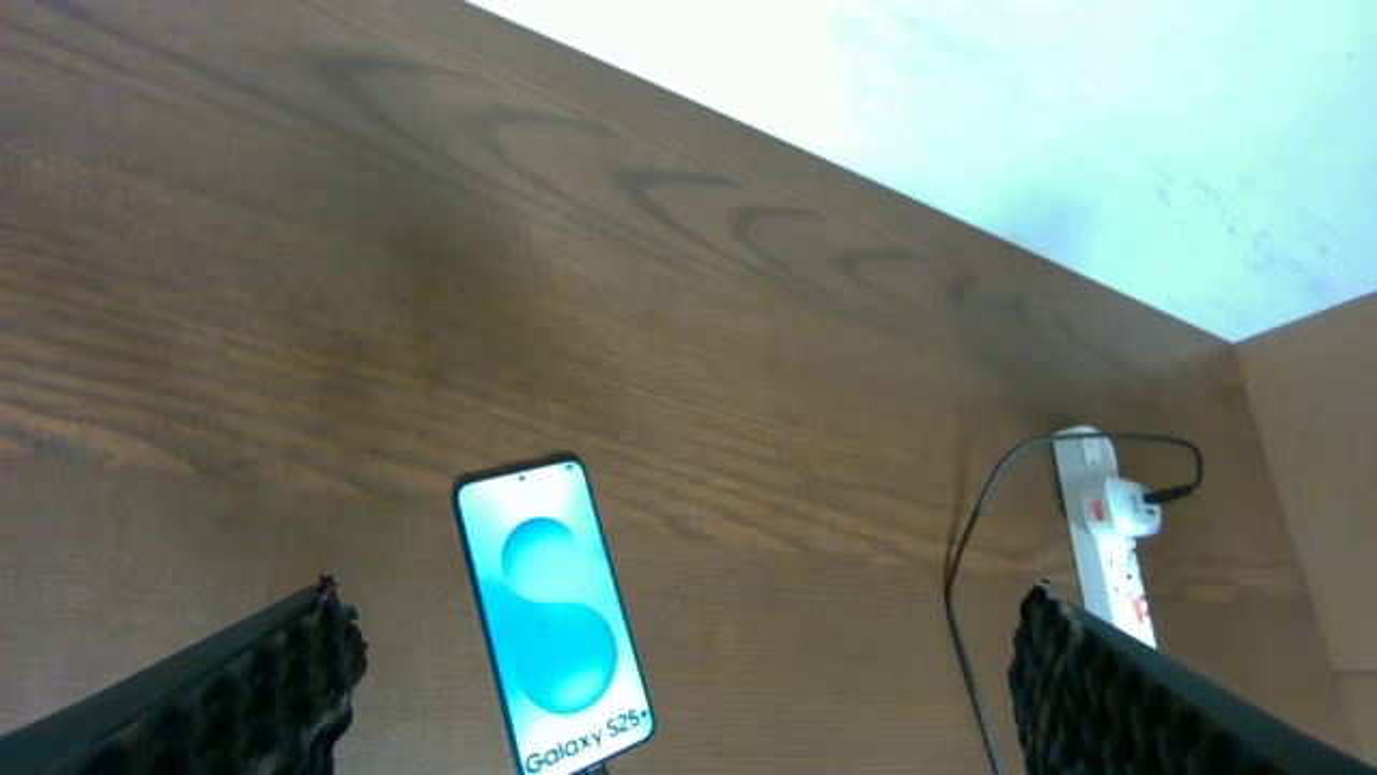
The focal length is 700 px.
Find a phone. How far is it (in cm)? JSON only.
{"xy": [556, 631], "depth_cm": 36.7}
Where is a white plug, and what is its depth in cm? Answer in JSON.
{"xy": [1111, 517], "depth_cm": 57.9}
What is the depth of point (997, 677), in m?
0.522
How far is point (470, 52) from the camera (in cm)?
47.4
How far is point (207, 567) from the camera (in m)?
0.310
